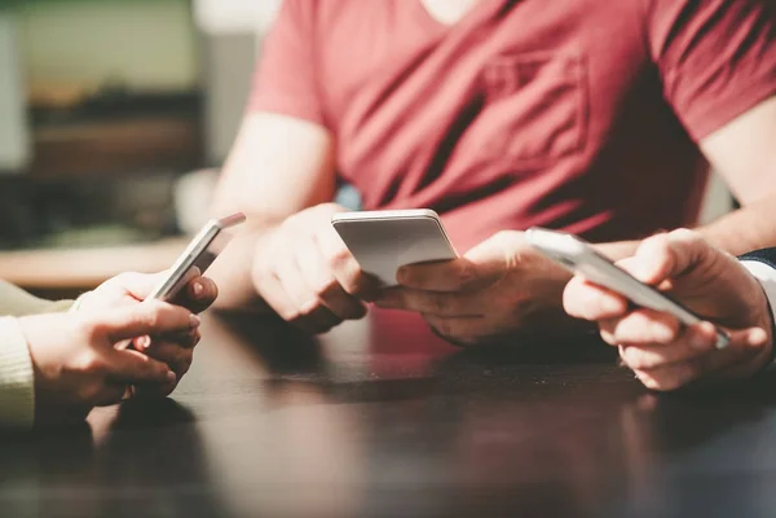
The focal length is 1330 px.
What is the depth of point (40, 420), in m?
0.818
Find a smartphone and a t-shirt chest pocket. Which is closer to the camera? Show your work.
Smartphone: at (611, 275), depth: about 78.2 cm
T-shirt chest pocket: at (534, 106), depth: about 139.2 cm
Depths: 78.2 < 139.2
Closer: smartphone
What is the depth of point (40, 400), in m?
0.811
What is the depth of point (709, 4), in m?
1.321
